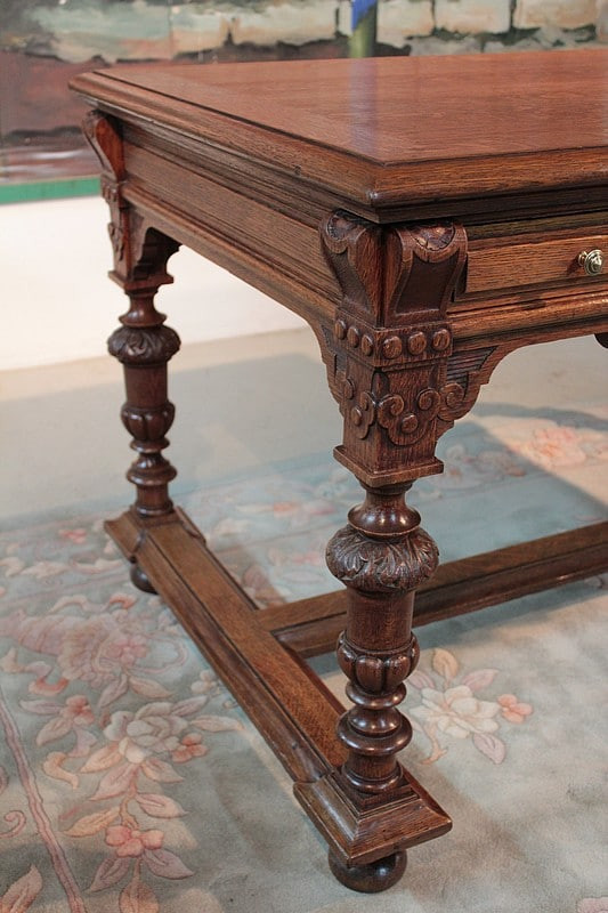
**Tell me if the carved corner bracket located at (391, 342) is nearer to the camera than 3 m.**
yes

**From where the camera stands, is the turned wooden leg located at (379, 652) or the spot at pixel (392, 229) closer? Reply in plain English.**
The spot at pixel (392, 229) is closer to the camera.

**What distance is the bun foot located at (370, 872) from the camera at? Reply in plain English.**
The bun foot located at (370, 872) sits about 1.86 m away.

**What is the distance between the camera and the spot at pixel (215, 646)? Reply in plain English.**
That's 2.21 m.

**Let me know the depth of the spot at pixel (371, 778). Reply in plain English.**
Approximately 1.86 m.

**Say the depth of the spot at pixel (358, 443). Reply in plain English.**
That's 1.67 m.

